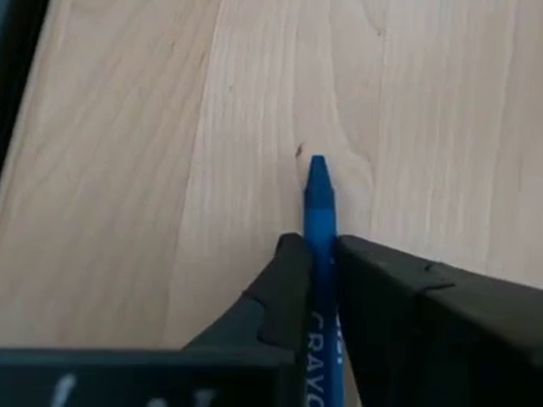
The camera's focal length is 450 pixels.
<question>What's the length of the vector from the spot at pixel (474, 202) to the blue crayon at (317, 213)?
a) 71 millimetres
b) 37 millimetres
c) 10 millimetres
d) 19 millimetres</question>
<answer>b</answer>
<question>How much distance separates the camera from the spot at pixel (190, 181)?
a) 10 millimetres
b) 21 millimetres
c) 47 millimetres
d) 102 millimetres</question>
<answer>d</answer>
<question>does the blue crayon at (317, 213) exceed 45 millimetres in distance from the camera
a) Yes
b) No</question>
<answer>a</answer>
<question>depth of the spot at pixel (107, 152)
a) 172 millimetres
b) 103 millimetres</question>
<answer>b</answer>
